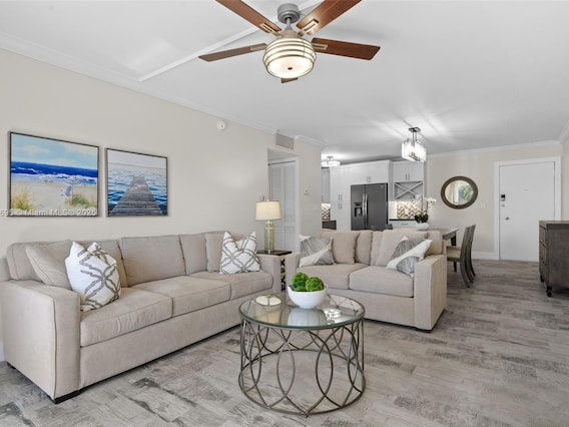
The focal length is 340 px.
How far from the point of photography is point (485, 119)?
4.94 meters

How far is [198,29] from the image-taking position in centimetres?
251

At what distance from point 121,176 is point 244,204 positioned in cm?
184

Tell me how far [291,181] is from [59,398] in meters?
4.70

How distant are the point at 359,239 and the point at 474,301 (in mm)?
1612

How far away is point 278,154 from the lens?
5.92m

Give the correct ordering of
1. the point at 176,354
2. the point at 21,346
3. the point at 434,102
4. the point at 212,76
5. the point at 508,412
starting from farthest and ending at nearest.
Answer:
1. the point at 434,102
2. the point at 212,76
3. the point at 176,354
4. the point at 21,346
5. the point at 508,412

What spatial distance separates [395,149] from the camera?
23.2 feet

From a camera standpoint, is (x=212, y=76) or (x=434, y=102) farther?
(x=434, y=102)

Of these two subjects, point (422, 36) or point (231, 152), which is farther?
point (231, 152)

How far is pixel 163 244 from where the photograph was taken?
3492mm

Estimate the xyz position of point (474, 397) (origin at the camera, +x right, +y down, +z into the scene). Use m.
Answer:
(1.17, 1.13, 2.05)

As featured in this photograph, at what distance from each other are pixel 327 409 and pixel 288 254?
252cm

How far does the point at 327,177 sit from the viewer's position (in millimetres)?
9392

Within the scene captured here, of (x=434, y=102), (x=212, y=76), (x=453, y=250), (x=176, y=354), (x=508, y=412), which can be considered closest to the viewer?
(x=508, y=412)

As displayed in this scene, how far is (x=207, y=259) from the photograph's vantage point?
3804 mm

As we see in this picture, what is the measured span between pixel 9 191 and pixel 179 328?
5.61 ft

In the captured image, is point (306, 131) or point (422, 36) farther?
point (306, 131)

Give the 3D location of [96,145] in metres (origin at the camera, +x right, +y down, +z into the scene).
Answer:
(-1.78, -0.64, 3.21)

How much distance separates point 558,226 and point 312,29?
14.0ft

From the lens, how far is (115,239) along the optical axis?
3.32 m

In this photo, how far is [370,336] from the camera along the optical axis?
3075 mm

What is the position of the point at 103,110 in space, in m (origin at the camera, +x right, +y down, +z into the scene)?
(-1.75, -0.99, 3.27)
